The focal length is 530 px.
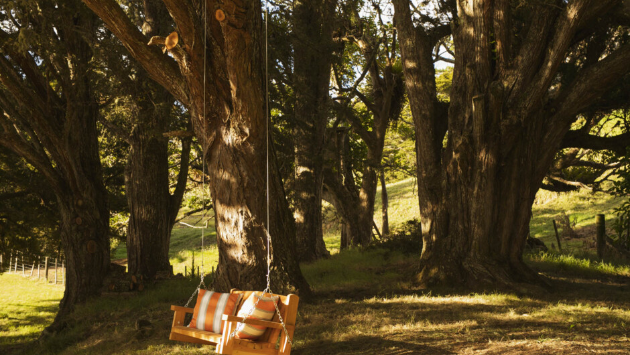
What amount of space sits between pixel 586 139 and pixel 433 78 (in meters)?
3.47

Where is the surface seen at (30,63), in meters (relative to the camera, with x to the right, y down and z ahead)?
(-6.10, -2.43, 11.29)

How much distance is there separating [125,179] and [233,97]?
20.6ft

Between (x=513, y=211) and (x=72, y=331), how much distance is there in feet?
26.9

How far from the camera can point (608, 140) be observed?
11156 millimetres

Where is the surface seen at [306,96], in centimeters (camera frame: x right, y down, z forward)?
(-22, -215, 1400)

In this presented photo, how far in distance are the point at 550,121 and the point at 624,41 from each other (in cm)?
324

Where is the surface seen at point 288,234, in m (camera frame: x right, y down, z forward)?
(-0.42, 0.91, 8.43)

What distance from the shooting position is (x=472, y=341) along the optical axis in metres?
5.83

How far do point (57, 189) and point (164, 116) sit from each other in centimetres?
269

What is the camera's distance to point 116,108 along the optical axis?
11836 millimetres

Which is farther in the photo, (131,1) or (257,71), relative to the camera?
(131,1)

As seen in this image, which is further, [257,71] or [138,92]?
[138,92]

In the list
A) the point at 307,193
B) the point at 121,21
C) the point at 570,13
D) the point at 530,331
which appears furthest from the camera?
the point at 307,193

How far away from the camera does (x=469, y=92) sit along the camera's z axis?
9.87 m

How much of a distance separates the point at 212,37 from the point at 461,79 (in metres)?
5.10

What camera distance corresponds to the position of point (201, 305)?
596 centimetres

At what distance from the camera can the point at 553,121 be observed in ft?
32.3

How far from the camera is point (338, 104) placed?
54.0 feet

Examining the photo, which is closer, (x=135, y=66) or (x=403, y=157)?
(x=135, y=66)

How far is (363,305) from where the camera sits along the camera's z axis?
8.19 m

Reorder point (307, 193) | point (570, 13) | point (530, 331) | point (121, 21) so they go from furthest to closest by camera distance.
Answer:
point (307, 193)
point (570, 13)
point (121, 21)
point (530, 331)

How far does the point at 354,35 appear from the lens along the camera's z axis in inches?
652
